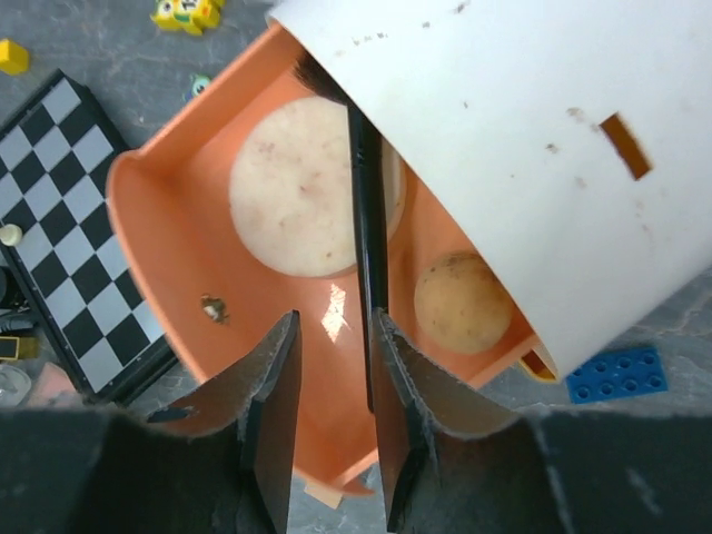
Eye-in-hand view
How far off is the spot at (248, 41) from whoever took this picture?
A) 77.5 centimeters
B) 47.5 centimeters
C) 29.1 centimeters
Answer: B
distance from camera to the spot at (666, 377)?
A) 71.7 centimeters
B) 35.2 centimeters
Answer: B
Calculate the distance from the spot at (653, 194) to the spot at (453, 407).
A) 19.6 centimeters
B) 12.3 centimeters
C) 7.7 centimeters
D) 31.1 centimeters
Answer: B
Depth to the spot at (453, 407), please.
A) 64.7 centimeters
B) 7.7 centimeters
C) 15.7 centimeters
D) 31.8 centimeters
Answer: B
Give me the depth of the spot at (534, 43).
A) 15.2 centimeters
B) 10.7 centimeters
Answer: A
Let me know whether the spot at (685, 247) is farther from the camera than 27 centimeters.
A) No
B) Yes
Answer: A
